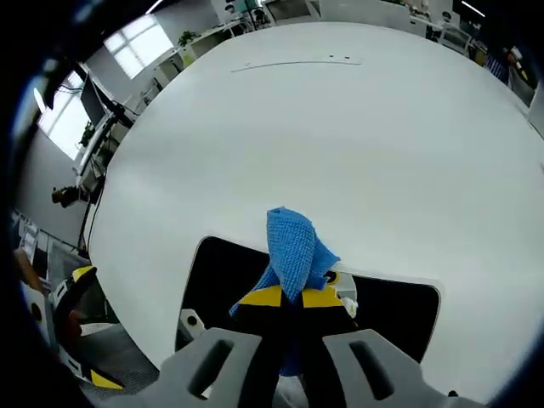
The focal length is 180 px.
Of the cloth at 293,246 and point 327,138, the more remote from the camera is point 327,138.
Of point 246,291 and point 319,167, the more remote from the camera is point 319,167.
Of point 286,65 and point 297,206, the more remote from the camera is point 286,65.
